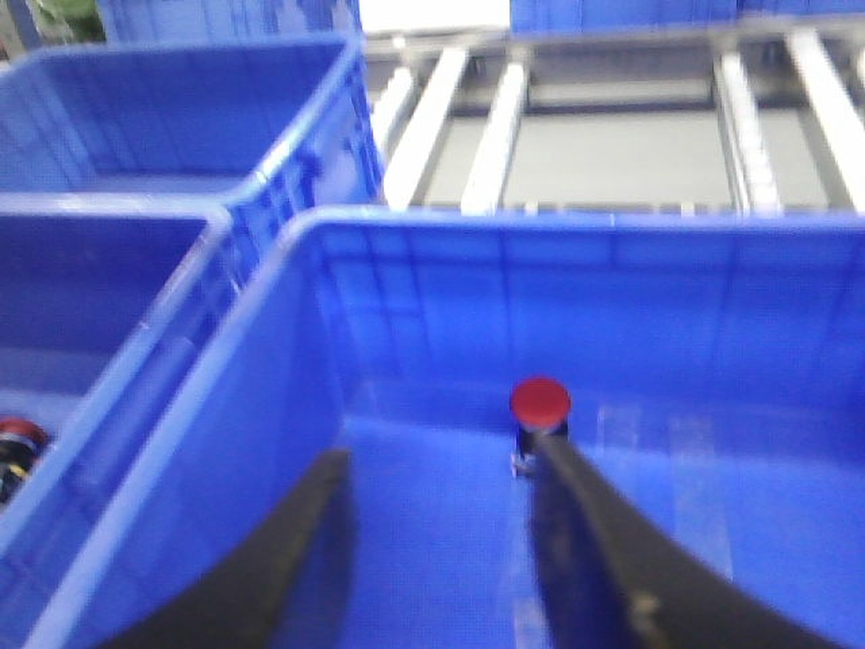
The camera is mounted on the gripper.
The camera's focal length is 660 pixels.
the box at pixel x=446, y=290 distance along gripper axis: 0.35 metres.
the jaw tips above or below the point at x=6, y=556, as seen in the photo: Above.
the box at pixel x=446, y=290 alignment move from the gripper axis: Right: 0.01 metres, then down: 0.08 metres.
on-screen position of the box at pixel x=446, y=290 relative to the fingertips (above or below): Above.
